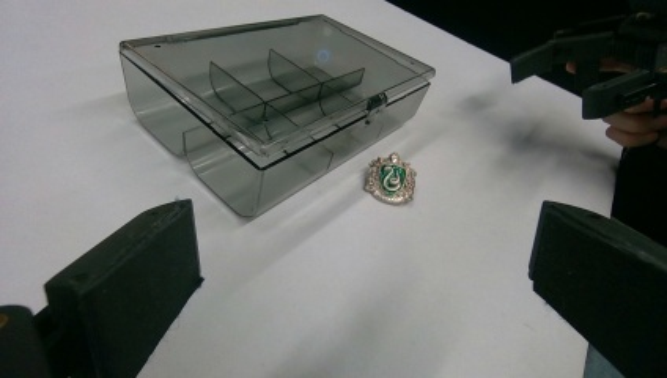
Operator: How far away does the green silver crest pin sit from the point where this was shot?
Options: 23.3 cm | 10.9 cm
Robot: 23.3 cm
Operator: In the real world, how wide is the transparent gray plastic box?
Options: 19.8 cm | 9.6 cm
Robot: 19.8 cm
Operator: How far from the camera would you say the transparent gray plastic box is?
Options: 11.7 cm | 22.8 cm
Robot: 22.8 cm
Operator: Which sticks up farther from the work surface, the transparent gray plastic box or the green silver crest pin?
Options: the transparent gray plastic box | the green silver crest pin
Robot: the transparent gray plastic box
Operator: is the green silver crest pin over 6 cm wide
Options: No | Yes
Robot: No
